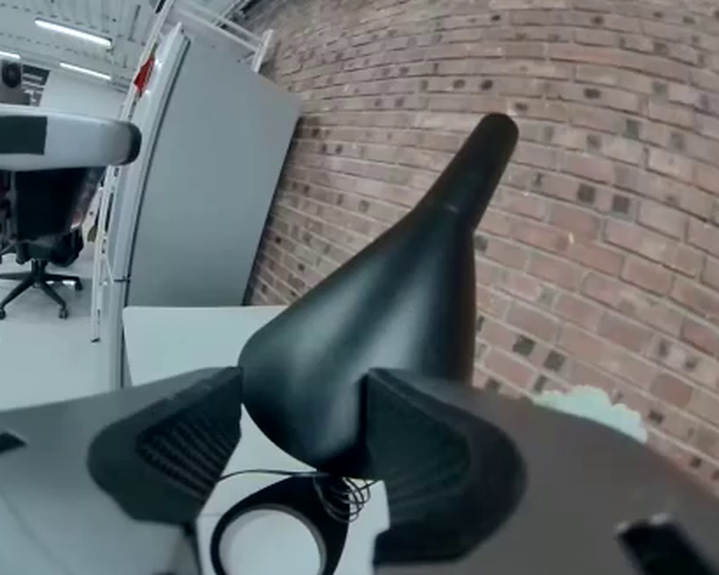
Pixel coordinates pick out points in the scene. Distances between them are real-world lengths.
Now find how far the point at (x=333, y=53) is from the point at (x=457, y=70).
Roughly 58.7 cm.
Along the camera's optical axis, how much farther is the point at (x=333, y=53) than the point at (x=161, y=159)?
Roughly 25.7 cm.
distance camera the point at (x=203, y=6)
Roughly 113.9 cm.
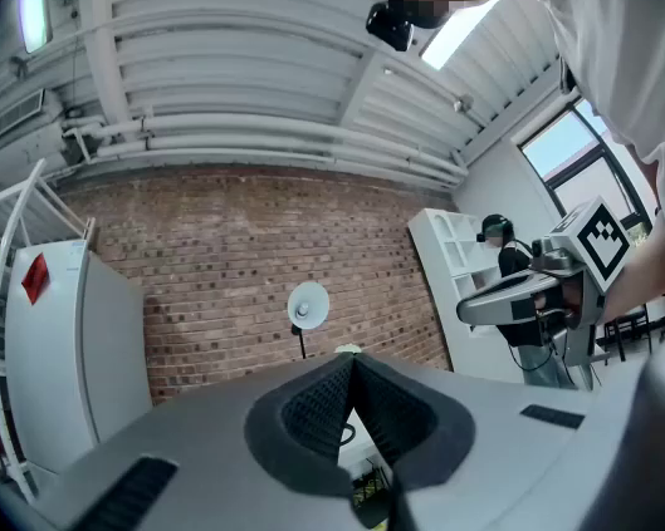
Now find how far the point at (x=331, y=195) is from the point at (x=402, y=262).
Roughly 89.2 cm.
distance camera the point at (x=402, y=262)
Roughly 164.0 cm.
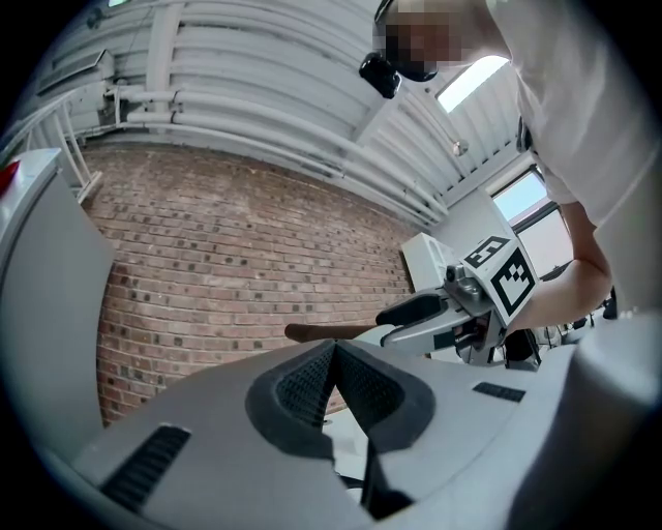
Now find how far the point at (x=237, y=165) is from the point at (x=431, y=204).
Roughly 232.1 cm.
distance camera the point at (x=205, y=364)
Roughly 48.6 cm.
